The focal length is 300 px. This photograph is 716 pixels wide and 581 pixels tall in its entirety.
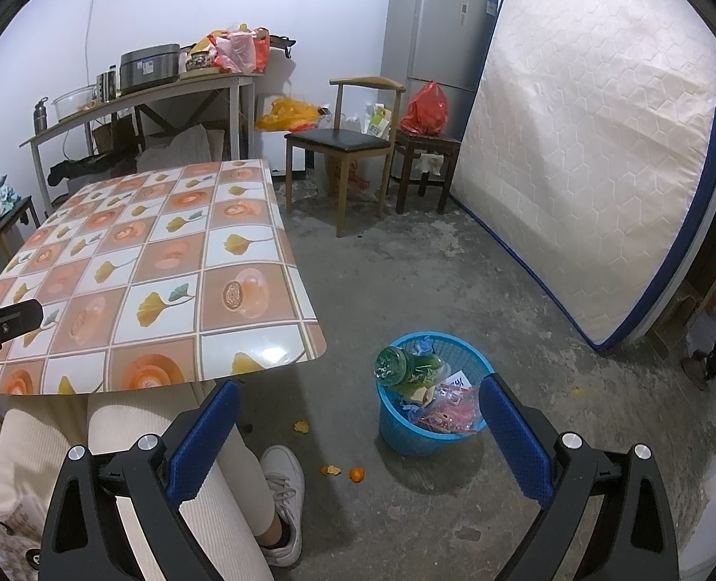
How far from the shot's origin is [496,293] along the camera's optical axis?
1.122 metres

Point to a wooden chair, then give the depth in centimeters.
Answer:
(342, 144), 111.5 centimeters

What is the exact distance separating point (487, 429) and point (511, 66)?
1758 mm

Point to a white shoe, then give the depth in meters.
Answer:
(285, 481), 0.481 meters

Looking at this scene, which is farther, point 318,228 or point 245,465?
point 318,228

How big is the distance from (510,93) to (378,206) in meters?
1.025

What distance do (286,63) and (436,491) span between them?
258.8cm

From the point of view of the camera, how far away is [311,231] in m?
1.340

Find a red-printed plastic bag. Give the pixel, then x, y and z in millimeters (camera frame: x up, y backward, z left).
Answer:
(450, 405), at (-220, -521, -177)

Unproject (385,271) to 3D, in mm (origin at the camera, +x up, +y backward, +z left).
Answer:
(74, -1152, -108)

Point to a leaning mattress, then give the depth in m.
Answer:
(592,163), 0.844 m

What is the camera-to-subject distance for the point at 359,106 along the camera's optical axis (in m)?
2.057

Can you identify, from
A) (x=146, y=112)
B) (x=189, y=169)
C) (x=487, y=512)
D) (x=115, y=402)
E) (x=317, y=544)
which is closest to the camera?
(x=115, y=402)

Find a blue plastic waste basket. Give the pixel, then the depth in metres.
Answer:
[404, 434], 0.495 metres

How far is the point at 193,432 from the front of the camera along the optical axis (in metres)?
0.071

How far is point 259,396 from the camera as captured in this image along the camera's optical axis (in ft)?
2.282

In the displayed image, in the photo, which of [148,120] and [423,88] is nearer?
[423,88]

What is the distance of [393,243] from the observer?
1.325 m

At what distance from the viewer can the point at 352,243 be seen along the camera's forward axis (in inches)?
50.83

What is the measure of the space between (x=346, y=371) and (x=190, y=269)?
561mm

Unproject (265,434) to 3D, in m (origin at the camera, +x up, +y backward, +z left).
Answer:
(-0.338, -0.618, 0.218)

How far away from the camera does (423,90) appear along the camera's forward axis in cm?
118.9

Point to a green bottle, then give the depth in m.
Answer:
(399, 364), 0.497 m
